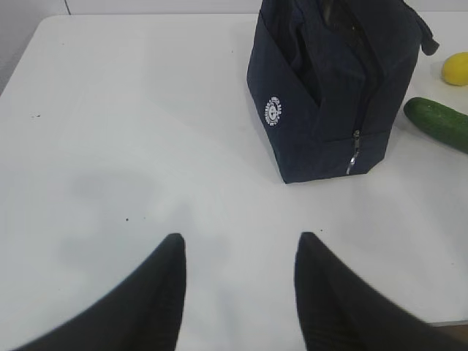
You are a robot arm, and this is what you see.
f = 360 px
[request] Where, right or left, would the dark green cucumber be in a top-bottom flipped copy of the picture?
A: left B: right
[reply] B: right
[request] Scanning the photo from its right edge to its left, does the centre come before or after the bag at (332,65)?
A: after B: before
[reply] A: after
